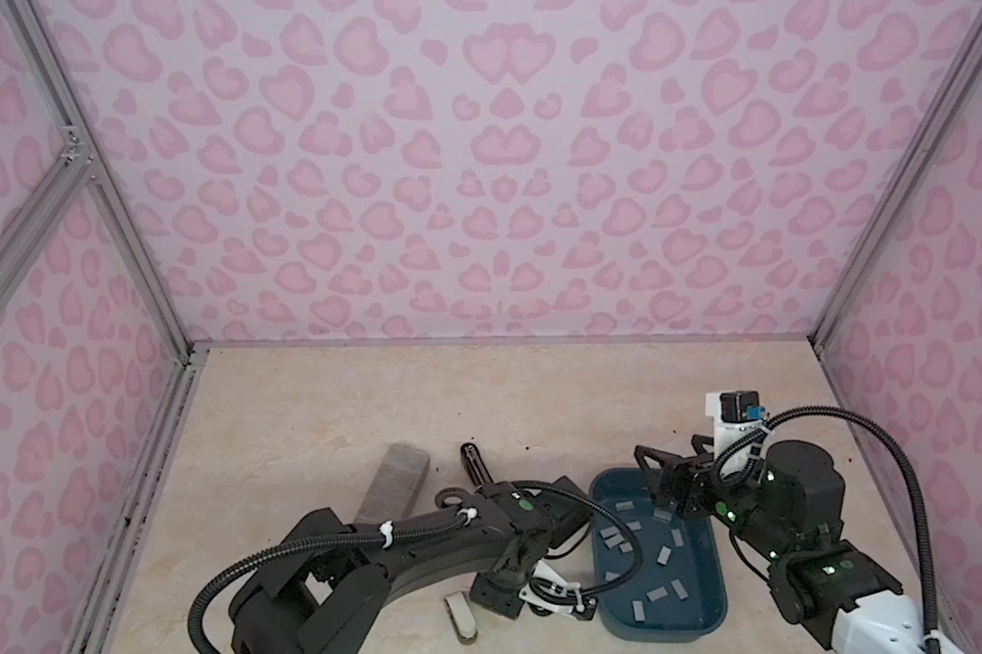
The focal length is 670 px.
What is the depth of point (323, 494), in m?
1.021
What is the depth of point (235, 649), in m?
0.538
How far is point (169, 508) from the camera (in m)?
1.026
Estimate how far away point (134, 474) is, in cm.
111.3
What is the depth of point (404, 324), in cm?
124.5
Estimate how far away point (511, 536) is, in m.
0.634
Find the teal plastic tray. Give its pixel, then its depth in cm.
(675, 590), 92.2 cm
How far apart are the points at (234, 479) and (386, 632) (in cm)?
35.7
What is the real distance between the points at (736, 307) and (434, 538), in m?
0.875
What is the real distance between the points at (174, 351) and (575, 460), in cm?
76.2
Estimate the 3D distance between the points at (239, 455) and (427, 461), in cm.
30.9
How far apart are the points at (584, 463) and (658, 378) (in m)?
0.246
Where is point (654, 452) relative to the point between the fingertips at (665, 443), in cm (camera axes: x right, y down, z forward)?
-3.0, 0.6, -6.0
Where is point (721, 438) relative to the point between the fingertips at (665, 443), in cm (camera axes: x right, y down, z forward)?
3.0, -1.2, -10.2
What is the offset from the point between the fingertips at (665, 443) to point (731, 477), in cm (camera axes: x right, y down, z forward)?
3.9, 2.8, -10.5
